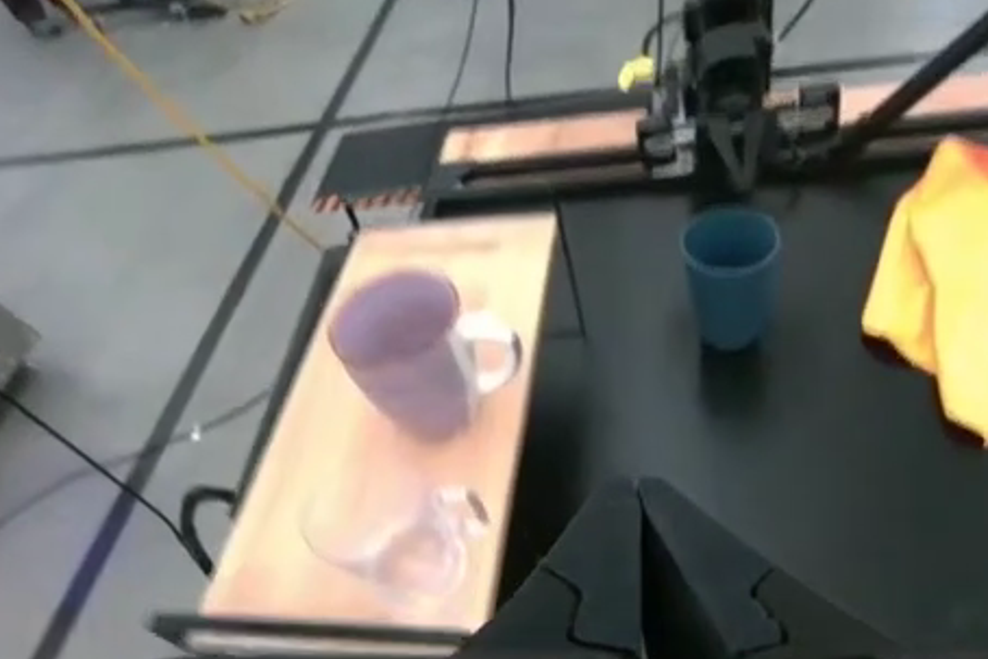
Input: is the blue cup seen at (732, 233) thinner than 0.03m across
Reply YES or NO.
Output: NO
Input: Please, the length of the blue cup seen at (732, 233) (m)? Reply in plain English.
Output: 0.133m, roughly.
Input: I'm trying to tell which is farther from the camera, the blue cup seen at (732, 233) or the small handle seen at (475, 331). Reply in plain English.
Output: My answer is the blue cup.
